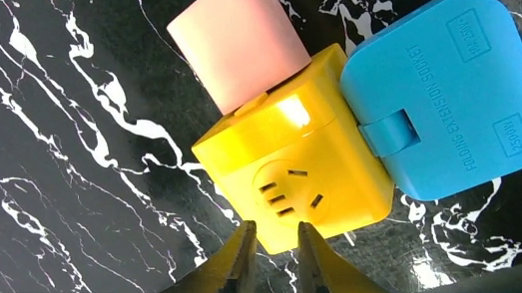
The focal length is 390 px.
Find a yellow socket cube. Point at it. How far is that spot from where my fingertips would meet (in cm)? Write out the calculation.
Where the fingertips would meet: pixel (275, 231), depth ≈ 14.9 cm
Yellow socket cube: pixel (290, 160), depth ≈ 14.3 cm
Ahead = object depth - fingertip depth = 14.3 - 14.9 = -0.6 cm
Right of the fingertips ≈ 0.6 cm
Down from the fingertips ≈ -2.7 cm
Total distance = √(ahead² + right² + down²) = √((-0.6)² + 0.6² + (-2.7)²) = 2.8 cm
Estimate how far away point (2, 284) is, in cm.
39.6
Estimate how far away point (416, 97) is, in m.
0.133
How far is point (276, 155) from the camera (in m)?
0.143
